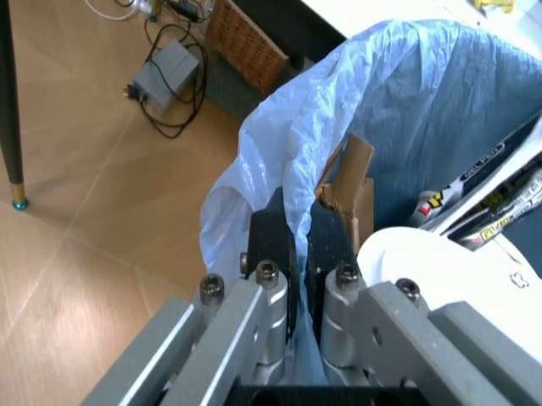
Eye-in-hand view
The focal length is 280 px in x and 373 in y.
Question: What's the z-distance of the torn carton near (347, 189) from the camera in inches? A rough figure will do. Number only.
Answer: 6

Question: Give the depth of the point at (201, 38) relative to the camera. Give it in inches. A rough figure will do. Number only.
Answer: 48

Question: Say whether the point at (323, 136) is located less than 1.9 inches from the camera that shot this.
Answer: no

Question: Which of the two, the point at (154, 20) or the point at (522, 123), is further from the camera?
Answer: point at (154, 20)

